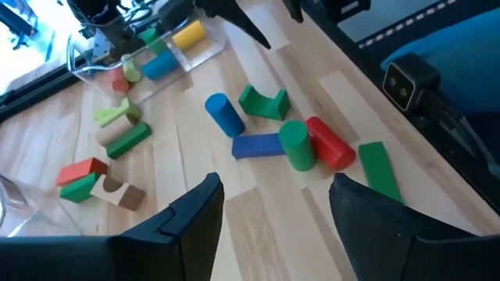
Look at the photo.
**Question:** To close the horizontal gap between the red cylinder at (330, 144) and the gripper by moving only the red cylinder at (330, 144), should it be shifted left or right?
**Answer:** left

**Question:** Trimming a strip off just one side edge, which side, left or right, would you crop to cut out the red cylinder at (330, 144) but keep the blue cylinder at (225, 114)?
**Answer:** right

